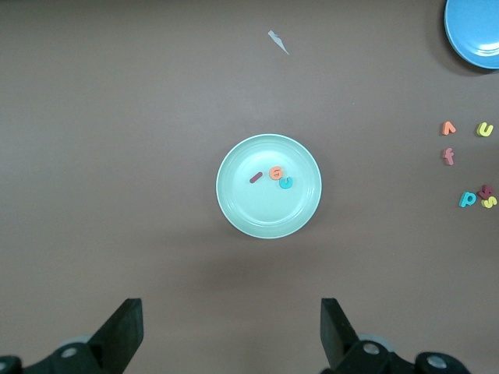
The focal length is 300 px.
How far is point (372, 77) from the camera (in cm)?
57.1
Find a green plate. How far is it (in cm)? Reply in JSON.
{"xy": [267, 210], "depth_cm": 58.8}
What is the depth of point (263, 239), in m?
0.602
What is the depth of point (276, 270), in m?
0.609
